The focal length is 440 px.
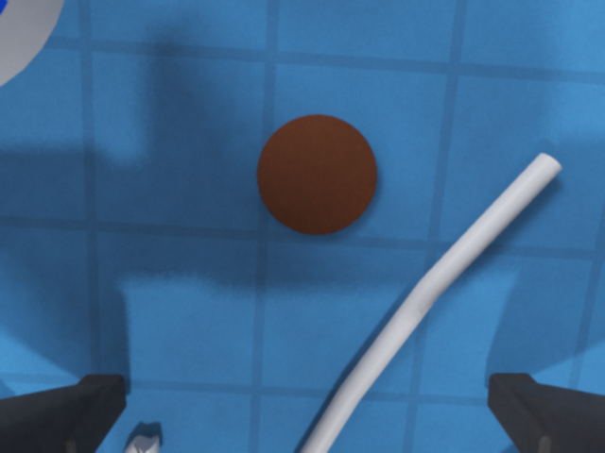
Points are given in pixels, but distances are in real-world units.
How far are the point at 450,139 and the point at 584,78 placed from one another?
3.0cm

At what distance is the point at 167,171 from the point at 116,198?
0.013m

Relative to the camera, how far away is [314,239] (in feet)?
0.322

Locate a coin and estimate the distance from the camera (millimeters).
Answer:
(317, 175), 93 millimeters

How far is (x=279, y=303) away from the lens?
0.101m

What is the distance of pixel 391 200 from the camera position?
9.7 cm

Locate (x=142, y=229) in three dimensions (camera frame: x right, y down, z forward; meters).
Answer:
(-0.036, 0.001, 0.098)

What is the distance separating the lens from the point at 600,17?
9.0 cm

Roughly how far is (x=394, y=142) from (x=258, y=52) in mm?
34

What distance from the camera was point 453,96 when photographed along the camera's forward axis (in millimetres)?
92

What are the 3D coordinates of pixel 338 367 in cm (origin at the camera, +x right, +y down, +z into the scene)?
(0.9, 3.4, 10.4)

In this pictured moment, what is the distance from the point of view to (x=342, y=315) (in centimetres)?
10.2

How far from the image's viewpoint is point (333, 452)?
10.9cm

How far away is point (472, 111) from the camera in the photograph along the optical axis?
0.093 m

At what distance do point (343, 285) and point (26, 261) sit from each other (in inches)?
2.82
